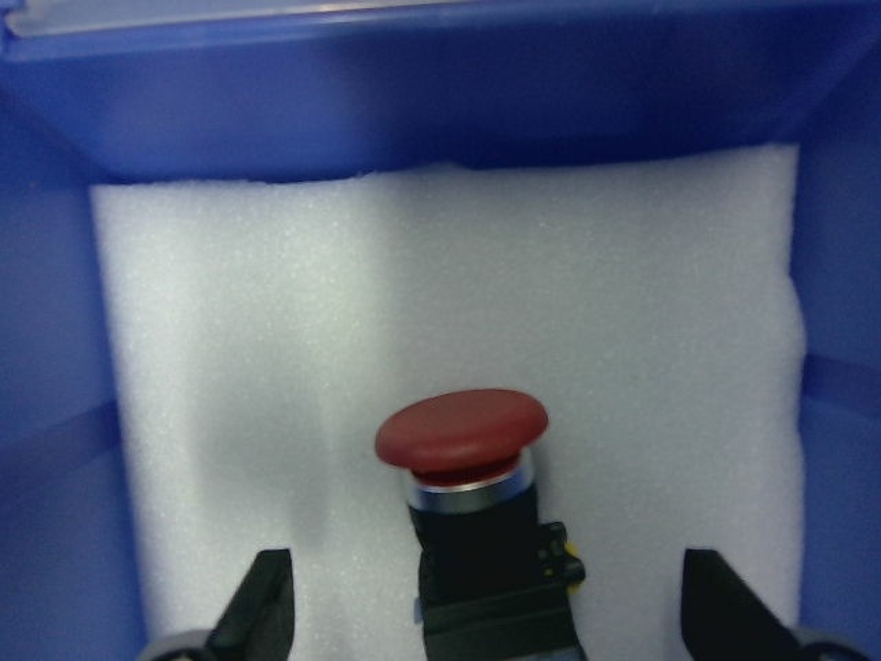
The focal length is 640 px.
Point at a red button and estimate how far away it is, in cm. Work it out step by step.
Pixel: (457, 433)
Opposite edges: (376, 450), (546, 416)
Apparent span = √((546 - 376)² + (450 - 416)²) = 173 px
Physical span ≈ 3.9 cm
Depth = focal length · physical span / apparent span = 640 · 3.9 / 173 = 14.4 cm
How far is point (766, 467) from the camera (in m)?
0.162
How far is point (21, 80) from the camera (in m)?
0.123
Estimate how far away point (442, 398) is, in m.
0.157
